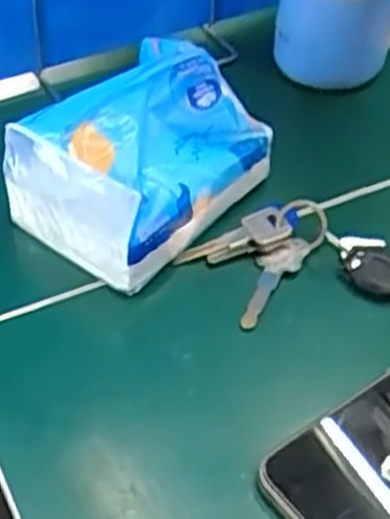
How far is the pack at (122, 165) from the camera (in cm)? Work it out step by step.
Edges: (23, 230), (215, 59)
True span ≈ 15.1 cm
Span in pixels = √((215 - 23)² + (230 - 59)²) = 257 px
Focal length ≈ 820 px
Distance from the camera = focal length · true span / span in pixels = 820 · 15.1 / 257 = 48.2 cm
